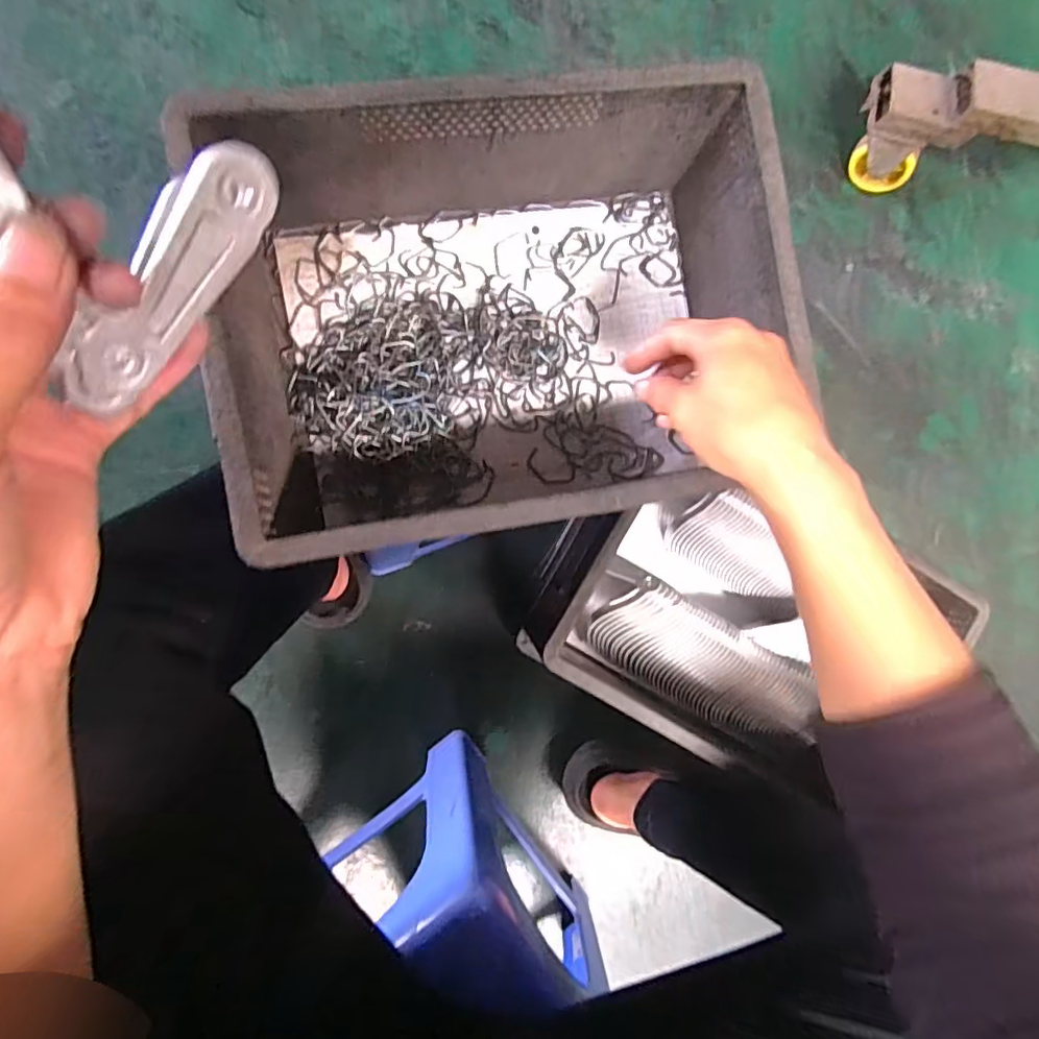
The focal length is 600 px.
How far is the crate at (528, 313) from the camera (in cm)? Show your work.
Opposite edges: (202, 375), (801, 276)
Real size ≈ 39.1 cm
Apparent size = √((801 − 202)² + (375 − 276)²) = 607 px
Distance = focal length × real size / apparent size = 600 × 39.1 / 607 = 38.6 cm
